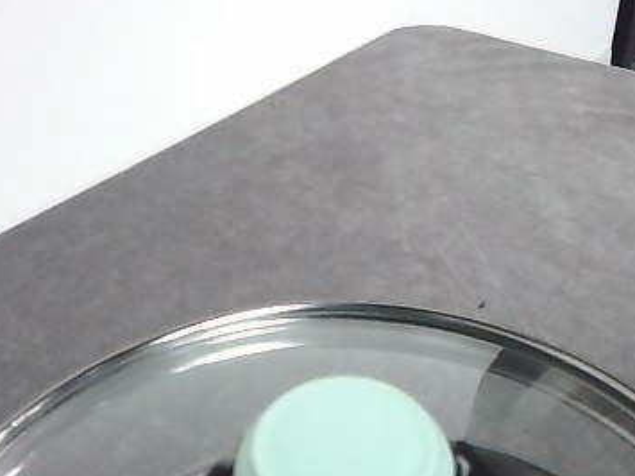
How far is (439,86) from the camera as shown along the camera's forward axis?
0.705m

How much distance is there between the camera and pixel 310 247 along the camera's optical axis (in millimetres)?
513

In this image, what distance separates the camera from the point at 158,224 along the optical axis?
0.538 m

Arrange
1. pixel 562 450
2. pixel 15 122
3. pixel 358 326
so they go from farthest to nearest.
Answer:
1. pixel 15 122
2. pixel 358 326
3. pixel 562 450

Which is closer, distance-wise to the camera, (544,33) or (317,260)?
(317,260)

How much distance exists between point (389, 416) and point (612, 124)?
0.591 metres

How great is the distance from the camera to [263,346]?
0.183 meters

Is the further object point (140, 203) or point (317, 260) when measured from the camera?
point (140, 203)

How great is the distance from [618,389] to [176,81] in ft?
1.632

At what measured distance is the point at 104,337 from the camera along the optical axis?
0.448m

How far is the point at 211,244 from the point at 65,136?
12.7cm

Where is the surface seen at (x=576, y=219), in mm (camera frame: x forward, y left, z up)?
(534, -172, 12)

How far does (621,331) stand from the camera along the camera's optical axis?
441 mm

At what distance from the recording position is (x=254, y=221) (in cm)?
54.0

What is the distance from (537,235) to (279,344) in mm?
369

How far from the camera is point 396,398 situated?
111 mm

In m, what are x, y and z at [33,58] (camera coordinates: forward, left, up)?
(0.514, 0.174, 0.110)

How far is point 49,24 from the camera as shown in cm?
51.6

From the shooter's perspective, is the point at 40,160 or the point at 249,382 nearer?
the point at 249,382

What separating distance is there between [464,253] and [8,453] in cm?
37.7

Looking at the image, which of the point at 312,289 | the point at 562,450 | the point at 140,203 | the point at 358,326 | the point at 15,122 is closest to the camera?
the point at 562,450

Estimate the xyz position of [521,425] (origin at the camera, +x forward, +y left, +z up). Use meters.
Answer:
(0.170, -0.043, -0.040)
